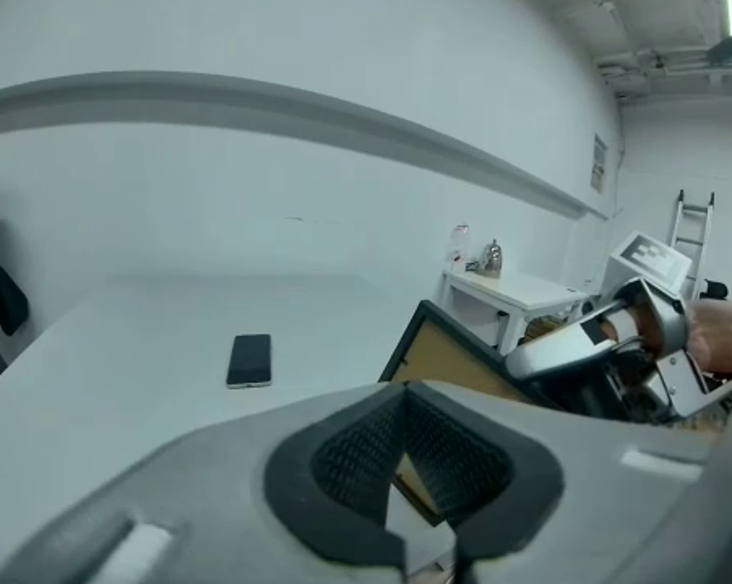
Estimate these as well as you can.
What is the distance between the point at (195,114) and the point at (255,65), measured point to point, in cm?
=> 32.3 centimetres.
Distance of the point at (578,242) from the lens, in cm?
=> 209.5 centimetres.
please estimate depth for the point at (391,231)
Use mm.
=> 1251 millimetres.
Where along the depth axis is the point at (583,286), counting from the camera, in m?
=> 2.444 metres.
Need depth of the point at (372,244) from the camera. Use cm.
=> 123.6 centimetres.
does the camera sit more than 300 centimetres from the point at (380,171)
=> No.
